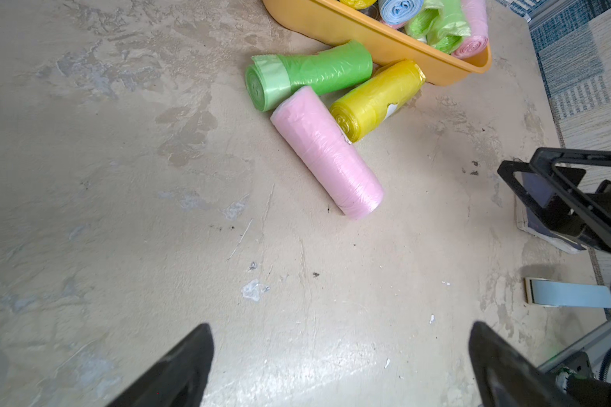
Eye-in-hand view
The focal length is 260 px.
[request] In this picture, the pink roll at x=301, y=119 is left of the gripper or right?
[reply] left
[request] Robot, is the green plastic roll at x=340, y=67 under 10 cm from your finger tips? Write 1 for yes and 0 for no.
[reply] 0
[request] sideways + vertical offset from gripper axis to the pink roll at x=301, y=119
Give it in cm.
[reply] left by 3.8, up by 2.8
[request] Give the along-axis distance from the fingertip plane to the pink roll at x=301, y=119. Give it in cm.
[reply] 18.5
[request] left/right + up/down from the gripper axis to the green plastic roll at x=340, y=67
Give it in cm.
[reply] left by 0.2, up by 6.6
